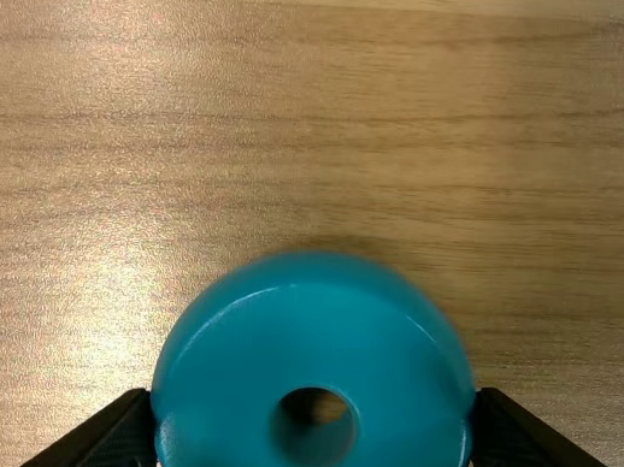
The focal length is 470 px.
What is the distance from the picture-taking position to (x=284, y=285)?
8.2cm

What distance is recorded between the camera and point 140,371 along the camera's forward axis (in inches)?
4.06

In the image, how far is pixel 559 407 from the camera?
10.0cm

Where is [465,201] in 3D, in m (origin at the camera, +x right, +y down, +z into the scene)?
(0.032, -0.007, 0.097)

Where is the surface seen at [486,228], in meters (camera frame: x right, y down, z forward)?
(0.036, -0.001, 0.097)

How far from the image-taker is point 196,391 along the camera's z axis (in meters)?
0.083

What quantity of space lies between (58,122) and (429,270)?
0.084 meters

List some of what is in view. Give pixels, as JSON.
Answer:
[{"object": "light blue ring", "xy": [312, 360]}]

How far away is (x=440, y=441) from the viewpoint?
8.3 centimetres

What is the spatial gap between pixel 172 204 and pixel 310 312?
39mm

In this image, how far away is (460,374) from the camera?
0.083 metres

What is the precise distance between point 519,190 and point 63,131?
96mm

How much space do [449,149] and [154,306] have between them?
0.232ft

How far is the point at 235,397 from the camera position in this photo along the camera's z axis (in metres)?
0.083

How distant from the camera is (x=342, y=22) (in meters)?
0.094
